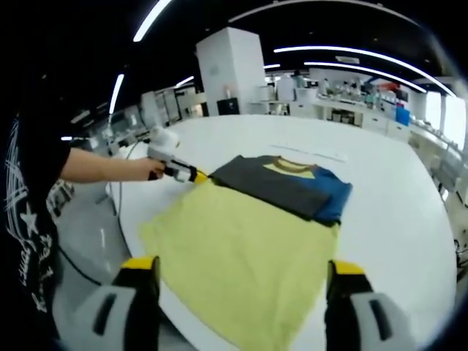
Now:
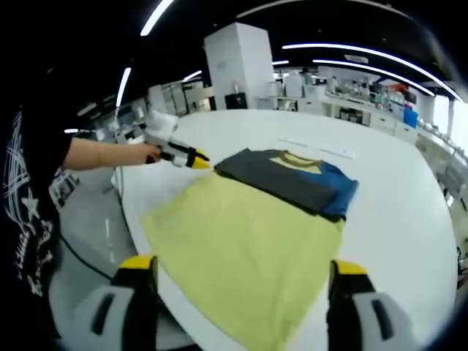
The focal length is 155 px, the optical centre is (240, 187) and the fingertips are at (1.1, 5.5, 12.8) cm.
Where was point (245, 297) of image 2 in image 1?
[242, 303]
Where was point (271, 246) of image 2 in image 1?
[267, 253]
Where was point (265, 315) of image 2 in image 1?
[262, 320]
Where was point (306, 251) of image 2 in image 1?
[301, 256]
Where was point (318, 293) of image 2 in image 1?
[315, 296]
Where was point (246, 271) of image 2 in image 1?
[243, 278]
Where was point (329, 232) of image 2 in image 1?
[324, 237]
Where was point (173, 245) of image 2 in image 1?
[170, 254]
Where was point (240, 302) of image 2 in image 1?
[237, 308]
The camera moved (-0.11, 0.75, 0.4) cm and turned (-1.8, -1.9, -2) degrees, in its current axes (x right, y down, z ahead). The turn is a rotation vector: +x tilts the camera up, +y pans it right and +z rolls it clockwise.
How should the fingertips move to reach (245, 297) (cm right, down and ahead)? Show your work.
In image 1: (242, 303)
Lens distortion: too large to triangulate
Depth by eye ≈ 16.1 cm
Right of the camera ≈ 0.7 cm
Down from the camera ≈ 14.1 cm
Offset = (right, down, depth) - fingertips = (0.7, 14.1, 16.1) - (1.1, 5.5, 12.8) = (-0.4, 8.6, 3.3) cm
If I closed now, would that point be between the fingertips? no
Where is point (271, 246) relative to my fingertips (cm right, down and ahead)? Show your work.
In image 1: (267, 253)
Lens distortion: small
With the camera's turn undone = (267, 253) rotated by (1.8, 1.9, 2) degrees = (270, 249)
Shift in y = 249 - 246 = 3 px, too small to triangulate
Depth by eye ≈ 21.4 cm
Right of the camera ≈ 4.7 cm
Down from the camera ≈ 8.8 cm
Offset = (right, down, depth) - fingertips = (4.7, 8.8, 21.4) - (1.1, 5.5, 12.8) = (3.6, 3.3, 8.6) cm
If I closed now, would that point be between the fingertips? no
